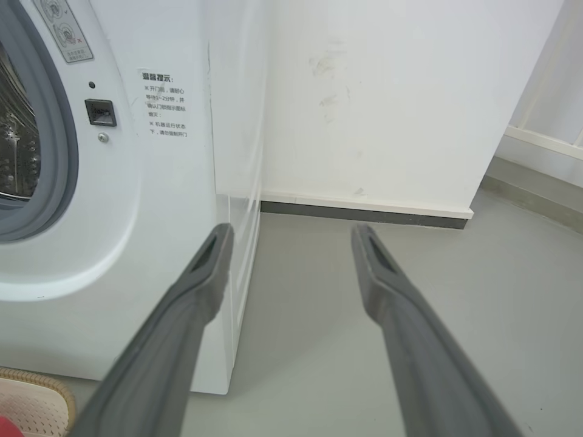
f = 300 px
Depth of the scuffed white wall located at <386, 91> from the viewer? (Unit: cm) Leave out the unit.
Answer:
79.9
What's the spatial distance between the scuffed white wall located at <386, 91> and pixel <37, 99>? (Unit: cm) Leave out the unit.
Answer:
76.7
Would pixel <257, 45> be farther from the viewpoint than pixel <37, 99>? Reply YES or NO.
Answer:
YES
Taking pixel <2, 36> as the reference, how far behind it is pixel <510, 221> in depth? (Unit: cm) Leave out the unit.
Answer:
87.0
does the camera sit more than 40 centimetres from pixel <87, 82>
Reply YES or NO.
Answer:
NO
Could you work out the distance between pixel <294, 401> and pixel <322, 40>? (Unit: cm) Leave out the unit.
Answer:
80.7
